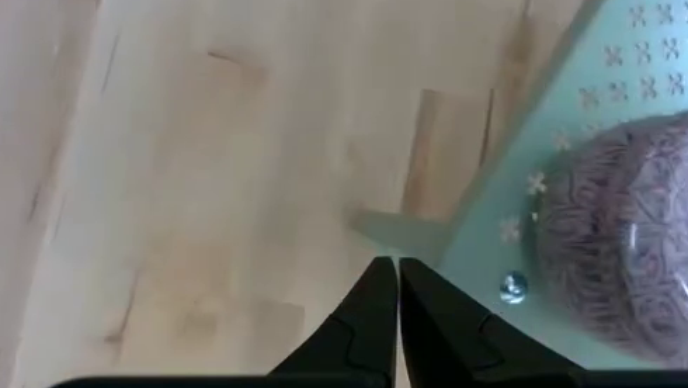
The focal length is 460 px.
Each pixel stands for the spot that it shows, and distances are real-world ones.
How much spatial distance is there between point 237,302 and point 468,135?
0.165 meters

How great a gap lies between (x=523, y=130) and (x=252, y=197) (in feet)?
0.515

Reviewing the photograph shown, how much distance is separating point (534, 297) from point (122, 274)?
199mm

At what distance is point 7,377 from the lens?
225 mm

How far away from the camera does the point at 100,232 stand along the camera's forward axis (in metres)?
0.235

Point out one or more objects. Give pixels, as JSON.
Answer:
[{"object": "lavender holder", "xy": [676, 235]}]

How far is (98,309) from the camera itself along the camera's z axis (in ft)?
0.766

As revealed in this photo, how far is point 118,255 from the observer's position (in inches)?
9.30

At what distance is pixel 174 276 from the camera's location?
241 millimetres

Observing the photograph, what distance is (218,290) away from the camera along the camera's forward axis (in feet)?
0.804

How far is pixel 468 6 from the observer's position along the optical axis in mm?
280

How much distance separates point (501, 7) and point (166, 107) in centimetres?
20.8

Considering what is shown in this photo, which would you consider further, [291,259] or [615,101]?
[291,259]

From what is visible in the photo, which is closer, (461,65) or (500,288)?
(500,288)

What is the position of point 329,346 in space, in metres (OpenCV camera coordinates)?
(-0.002, 0.022, 0.065)

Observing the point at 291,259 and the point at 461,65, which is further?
the point at 461,65

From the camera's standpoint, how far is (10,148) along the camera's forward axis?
228mm

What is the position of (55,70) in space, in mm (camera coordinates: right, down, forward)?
(-143, -61, 234)
